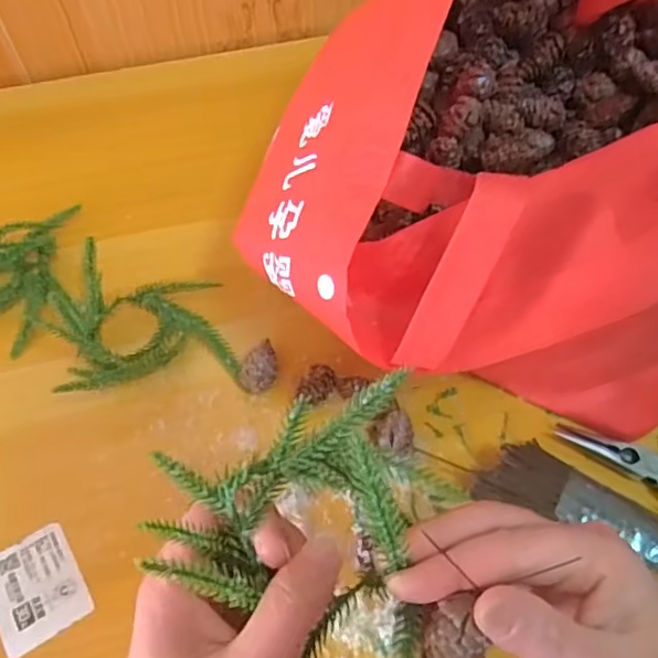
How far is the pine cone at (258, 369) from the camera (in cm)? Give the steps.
Edges: (263, 339), (263, 392)
True size ≈ 3.5 cm
Size in pixels = 392 − 339 = 53 px
Focal length ≈ 640 px
Depth = focal length × true size / size in pixels = 640 × 3.5 / 53 = 42.3 cm
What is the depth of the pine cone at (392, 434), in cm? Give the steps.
Edges: (397, 409), (397, 453)
True size ≈ 2.8 cm
Size in pixels = 453 − 409 = 44 px
Depth = focal length × true size / size in pixels = 640 × 2.8 / 44 = 40.7 cm
